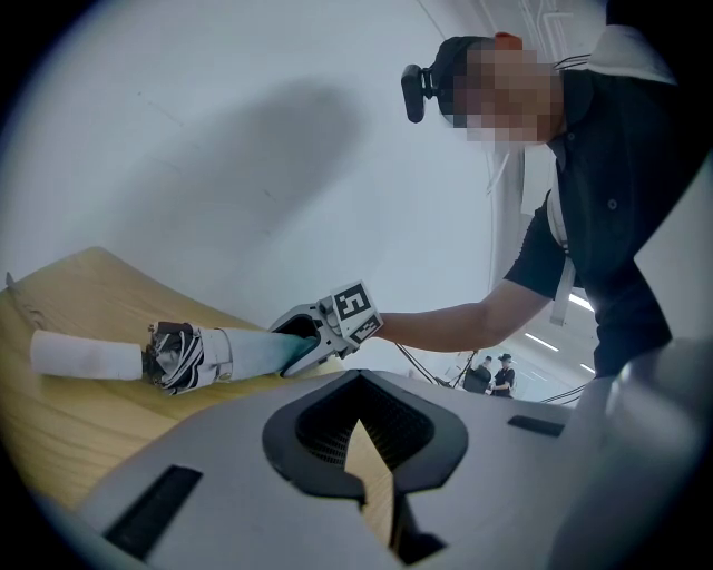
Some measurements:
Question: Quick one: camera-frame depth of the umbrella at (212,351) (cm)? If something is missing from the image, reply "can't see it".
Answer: 13.1

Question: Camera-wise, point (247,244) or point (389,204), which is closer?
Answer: point (247,244)

